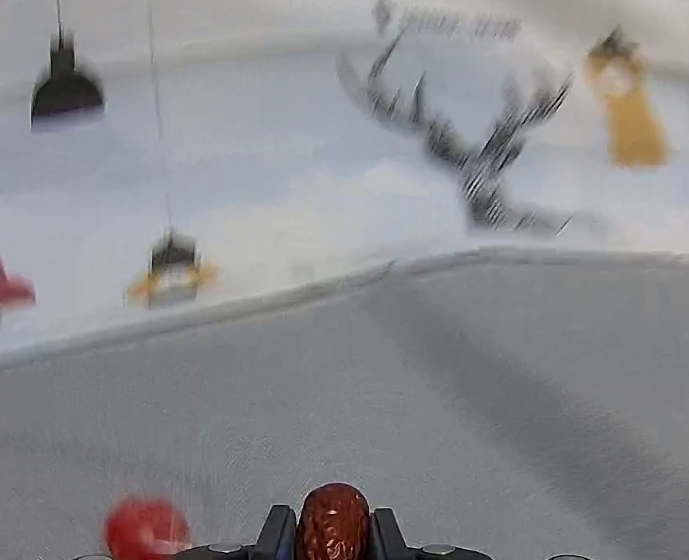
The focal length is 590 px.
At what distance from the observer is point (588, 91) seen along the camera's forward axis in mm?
459

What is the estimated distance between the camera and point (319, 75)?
16.64 inches

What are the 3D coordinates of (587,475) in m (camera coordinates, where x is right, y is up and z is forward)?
(0.098, -0.075, 0.214)

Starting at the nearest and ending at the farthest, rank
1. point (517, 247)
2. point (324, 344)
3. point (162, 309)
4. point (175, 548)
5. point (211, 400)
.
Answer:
1. point (175, 548)
2. point (211, 400)
3. point (324, 344)
4. point (162, 309)
5. point (517, 247)

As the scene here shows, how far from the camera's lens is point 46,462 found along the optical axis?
0.231m

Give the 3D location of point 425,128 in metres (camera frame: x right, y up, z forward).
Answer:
(0.060, 0.115, 0.440)

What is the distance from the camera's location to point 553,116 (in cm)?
45.4

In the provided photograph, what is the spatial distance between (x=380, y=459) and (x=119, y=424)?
0.394 ft

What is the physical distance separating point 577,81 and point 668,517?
1.239 ft

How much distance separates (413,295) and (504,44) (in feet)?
0.811

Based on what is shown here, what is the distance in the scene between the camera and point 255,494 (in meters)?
0.216

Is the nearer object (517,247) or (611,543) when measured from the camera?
(611,543)

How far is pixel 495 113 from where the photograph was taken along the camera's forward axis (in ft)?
1.466

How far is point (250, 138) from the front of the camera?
418mm

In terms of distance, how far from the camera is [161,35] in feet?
1.302

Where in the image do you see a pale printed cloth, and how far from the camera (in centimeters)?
(260, 167), 42.0 centimeters

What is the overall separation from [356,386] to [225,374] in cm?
6.5

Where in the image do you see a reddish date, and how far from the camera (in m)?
(333,540), 0.119 m
